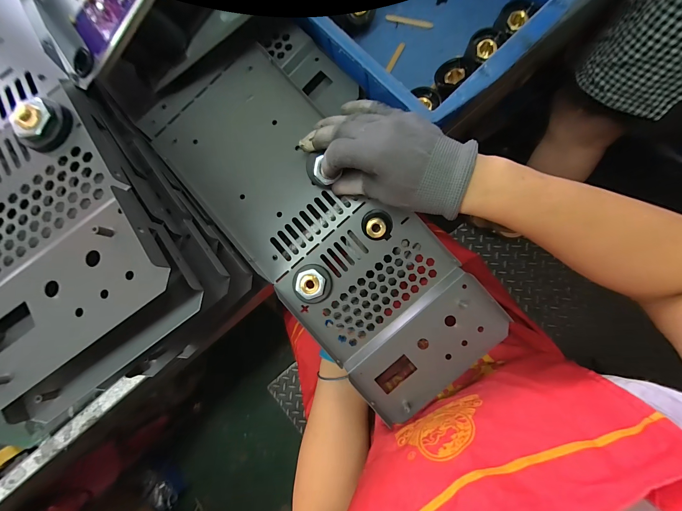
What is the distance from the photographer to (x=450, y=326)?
0.28 meters

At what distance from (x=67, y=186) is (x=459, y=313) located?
0.34 m

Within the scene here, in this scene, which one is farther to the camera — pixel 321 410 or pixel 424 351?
pixel 321 410

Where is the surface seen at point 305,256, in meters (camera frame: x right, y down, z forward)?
(-0.036, 0.001, 0.298)

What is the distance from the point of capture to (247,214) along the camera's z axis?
30.6 centimetres

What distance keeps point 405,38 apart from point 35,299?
413 mm

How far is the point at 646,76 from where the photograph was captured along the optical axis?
0.41 m

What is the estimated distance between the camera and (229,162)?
0.31 m

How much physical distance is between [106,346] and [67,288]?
0.05 m

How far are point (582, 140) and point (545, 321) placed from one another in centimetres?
65.6

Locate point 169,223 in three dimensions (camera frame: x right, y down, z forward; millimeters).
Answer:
(-141, -27, 242)

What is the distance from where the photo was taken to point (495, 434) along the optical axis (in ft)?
0.71

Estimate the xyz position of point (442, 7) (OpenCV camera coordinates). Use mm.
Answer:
(114, -279, 333)

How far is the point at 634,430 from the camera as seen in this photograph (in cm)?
18.9

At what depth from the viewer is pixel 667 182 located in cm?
96.1

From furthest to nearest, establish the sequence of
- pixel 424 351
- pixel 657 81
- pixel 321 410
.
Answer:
pixel 657 81 > pixel 321 410 > pixel 424 351

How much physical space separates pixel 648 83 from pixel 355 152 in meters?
0.48

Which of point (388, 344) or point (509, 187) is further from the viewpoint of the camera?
point (388, 344)

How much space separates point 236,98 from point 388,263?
9.18 inches

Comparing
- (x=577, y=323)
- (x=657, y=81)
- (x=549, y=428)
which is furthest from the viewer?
(x=577, y=323)

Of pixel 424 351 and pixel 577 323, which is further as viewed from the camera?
pixel 577 323

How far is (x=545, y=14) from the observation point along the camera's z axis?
241 millimetres

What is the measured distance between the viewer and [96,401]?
0.37 m
